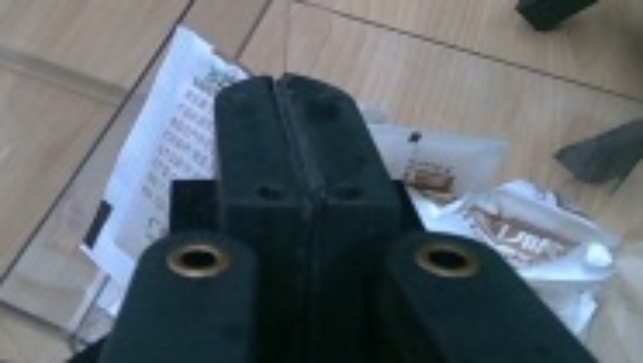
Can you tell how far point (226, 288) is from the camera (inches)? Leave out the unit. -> 2.7
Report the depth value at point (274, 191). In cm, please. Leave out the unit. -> 8.3
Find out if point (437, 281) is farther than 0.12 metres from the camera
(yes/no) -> no
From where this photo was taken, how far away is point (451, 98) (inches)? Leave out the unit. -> 11.1
